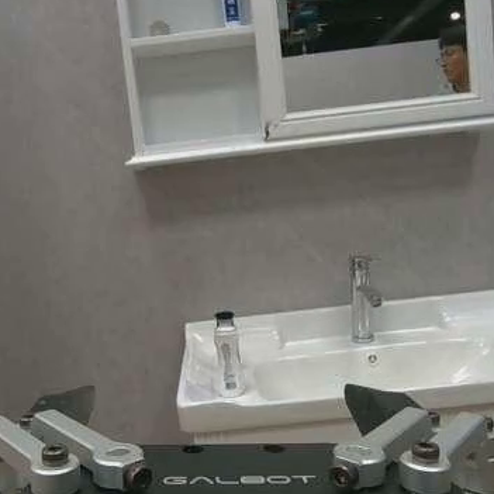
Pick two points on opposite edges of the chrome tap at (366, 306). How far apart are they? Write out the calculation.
True span ≈ 19.2 cm
Edge pixels: (365, 256), (367, 340)
Span in pixels = √((367 - 365)² + (340 - 256)²) = 84 px
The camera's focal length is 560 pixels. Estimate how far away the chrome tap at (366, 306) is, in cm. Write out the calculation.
Depth = focal length × true span / span in pixels = 560 × 19.2 / 84 = 128.0 cm
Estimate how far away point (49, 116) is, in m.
1.27
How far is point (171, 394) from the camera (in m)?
1.34
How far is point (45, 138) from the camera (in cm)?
128.0
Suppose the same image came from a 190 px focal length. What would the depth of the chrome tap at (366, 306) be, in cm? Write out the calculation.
Depth = focal length × true span / span in pixels = 190 × 19.2 / 84 = 43.4 cm
